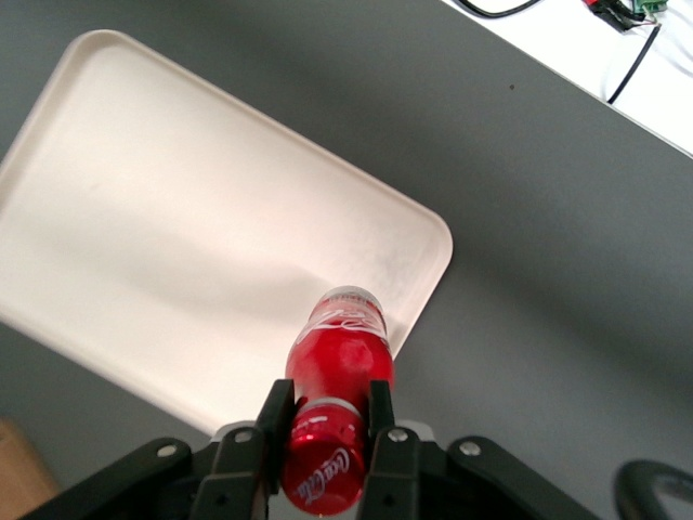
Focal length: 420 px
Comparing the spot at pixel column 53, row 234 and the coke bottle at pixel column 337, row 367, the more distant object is the spot at pixel column 53, row 234.
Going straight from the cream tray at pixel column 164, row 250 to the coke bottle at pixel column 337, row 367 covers 27.1 cm.
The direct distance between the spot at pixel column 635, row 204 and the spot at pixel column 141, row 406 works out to 49.6 cm.
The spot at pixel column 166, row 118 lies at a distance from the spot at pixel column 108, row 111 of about 5.0 cm.
